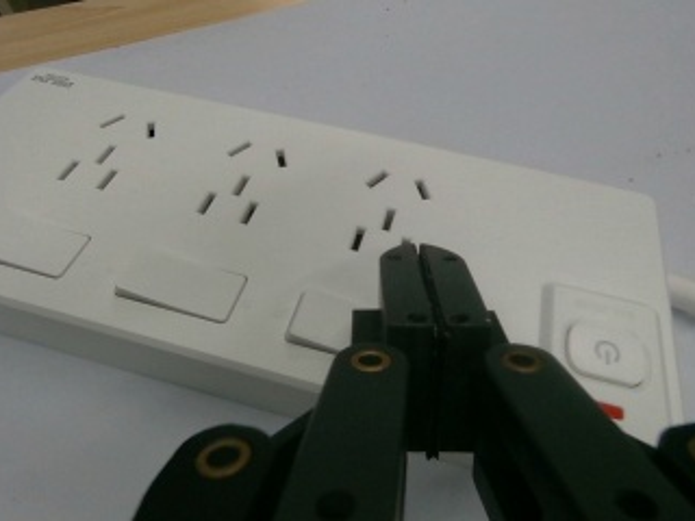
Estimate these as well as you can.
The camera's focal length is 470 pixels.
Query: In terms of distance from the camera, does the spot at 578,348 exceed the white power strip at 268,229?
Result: nope
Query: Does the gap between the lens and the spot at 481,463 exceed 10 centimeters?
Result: nope
